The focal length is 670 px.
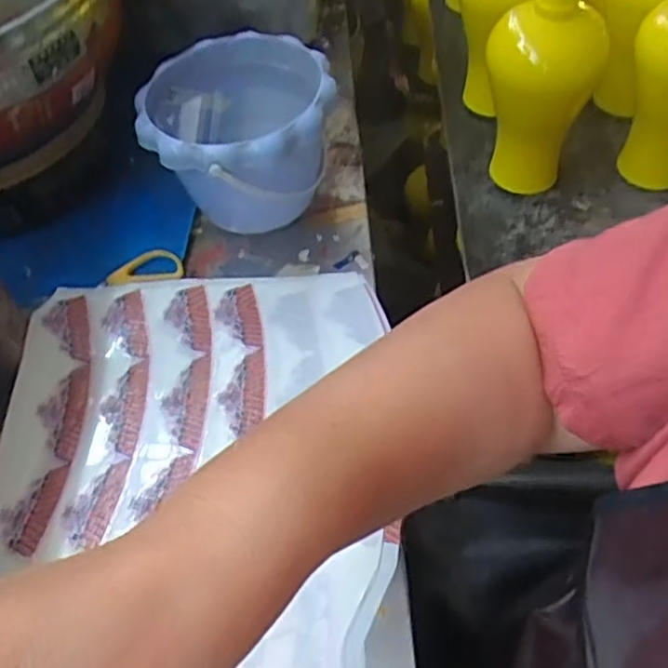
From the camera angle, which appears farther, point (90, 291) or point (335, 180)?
point (335, 180)

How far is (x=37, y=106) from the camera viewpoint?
0.483 meters

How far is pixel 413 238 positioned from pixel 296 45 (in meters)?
0.610

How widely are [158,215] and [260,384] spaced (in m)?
0.196

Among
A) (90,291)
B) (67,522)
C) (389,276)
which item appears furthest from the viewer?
(389,276)

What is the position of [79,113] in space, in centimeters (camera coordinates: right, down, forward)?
(-19.9, -17.3, 52.8)

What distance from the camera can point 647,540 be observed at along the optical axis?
250 millimetres

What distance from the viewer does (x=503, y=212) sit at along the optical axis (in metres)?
0.669

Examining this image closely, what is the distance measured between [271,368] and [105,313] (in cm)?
15.1

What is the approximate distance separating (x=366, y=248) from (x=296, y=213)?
0.069m

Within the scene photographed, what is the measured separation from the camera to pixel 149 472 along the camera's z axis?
460 mm

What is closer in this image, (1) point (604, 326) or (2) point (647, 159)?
(1) point (604, 326)

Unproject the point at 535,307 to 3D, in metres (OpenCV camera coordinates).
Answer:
(0.090, -0.012, 0.300)

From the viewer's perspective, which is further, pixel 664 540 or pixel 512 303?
pixel 512 303

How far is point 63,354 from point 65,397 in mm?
37

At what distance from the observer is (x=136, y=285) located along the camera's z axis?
55.2 centimetres

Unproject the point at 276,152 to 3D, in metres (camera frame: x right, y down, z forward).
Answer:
(-0.041, -0.131, 0.485)

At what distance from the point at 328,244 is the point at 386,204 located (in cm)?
63.0

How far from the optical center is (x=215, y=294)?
547mm

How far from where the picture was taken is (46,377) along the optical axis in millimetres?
510

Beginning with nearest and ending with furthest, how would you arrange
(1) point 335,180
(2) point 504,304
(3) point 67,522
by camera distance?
(2) point 504,304 < (3) point 67,522 < (1) point 335,180

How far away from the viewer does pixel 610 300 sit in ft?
0.878

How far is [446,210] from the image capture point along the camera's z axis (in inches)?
41.37
